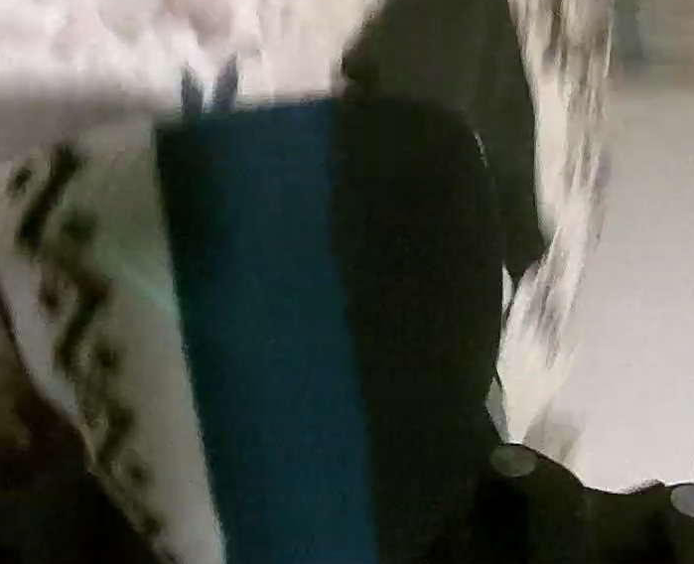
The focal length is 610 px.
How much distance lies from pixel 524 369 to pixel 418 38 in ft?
1.630

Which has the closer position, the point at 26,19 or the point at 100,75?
the point at 26,19

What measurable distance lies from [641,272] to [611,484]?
17.75 inches

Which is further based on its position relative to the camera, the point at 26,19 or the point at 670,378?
the point at 670,378

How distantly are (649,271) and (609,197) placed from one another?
0.212m

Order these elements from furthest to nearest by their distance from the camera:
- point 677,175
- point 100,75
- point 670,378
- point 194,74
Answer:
point 677,175 > point 670,378 > point 194,74 > point 100,75

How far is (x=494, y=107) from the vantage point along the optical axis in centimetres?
43.2

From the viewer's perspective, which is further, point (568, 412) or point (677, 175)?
point (677, 175)

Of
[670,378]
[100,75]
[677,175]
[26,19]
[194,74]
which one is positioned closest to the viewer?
[26,19]

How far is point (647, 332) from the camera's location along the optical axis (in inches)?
43.68

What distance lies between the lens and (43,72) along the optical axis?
156 millimetres

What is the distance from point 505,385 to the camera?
2.160 ft

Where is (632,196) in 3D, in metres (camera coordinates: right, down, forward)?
(0.656, -0.174, 1.277)

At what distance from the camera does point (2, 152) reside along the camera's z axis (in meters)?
0.147

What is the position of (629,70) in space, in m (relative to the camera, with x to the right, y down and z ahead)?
(0.791, -0.550, 1.475)

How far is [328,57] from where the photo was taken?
0.963ft

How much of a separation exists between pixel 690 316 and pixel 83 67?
4.025ft

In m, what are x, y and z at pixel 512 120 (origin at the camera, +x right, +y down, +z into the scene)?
(0.139, -0.129, 0.478)

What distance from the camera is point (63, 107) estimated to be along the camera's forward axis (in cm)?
16.4

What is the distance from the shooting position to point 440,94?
34.2 cm

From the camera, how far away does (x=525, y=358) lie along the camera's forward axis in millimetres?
716

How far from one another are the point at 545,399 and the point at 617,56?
3.541 ft

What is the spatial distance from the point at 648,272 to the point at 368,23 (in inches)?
41.81
